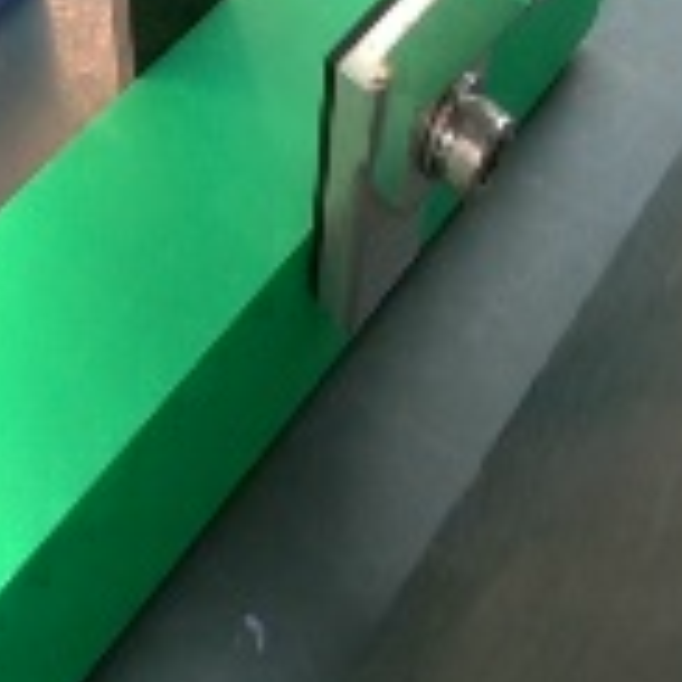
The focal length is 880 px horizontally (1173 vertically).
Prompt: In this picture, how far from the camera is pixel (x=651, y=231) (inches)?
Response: 7.0 in

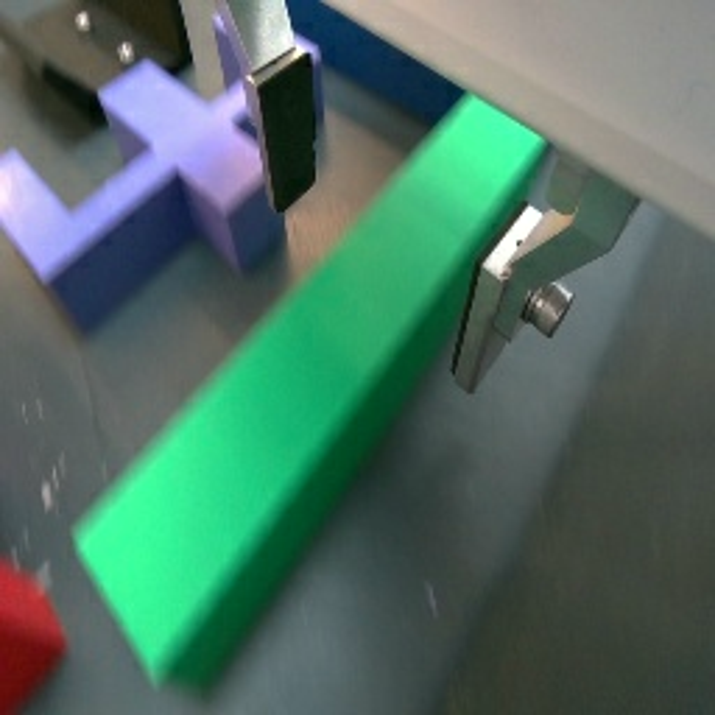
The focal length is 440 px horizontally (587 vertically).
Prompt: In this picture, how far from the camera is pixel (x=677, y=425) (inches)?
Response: 5.0 in

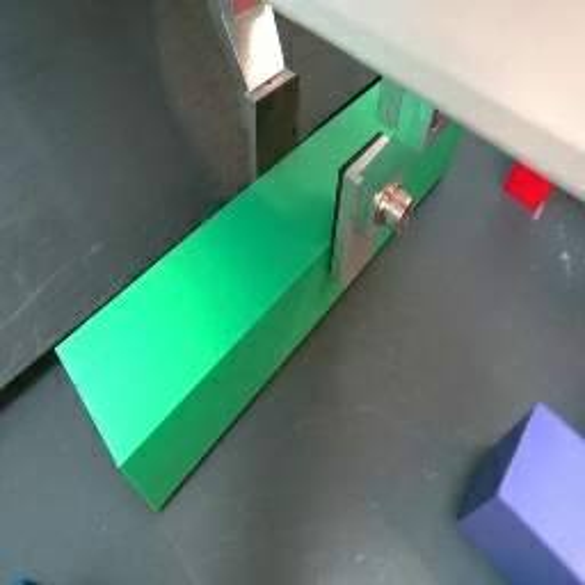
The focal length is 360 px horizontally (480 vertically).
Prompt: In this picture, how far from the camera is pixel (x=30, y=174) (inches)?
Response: 5.3 in

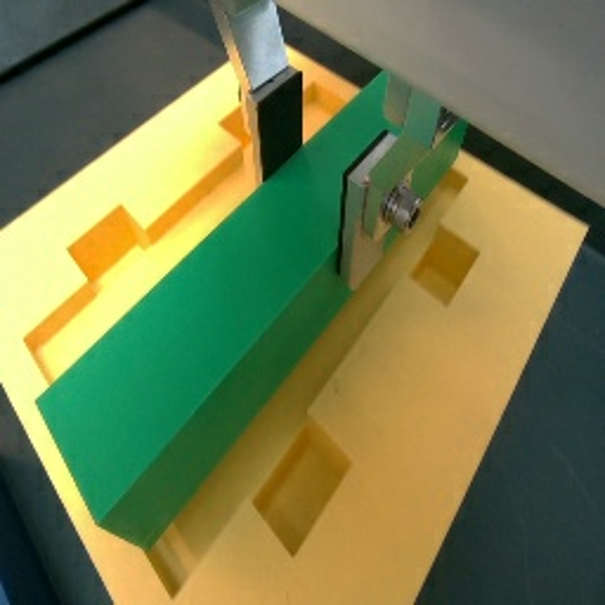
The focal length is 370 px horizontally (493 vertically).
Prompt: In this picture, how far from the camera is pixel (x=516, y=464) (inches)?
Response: 7.4 in

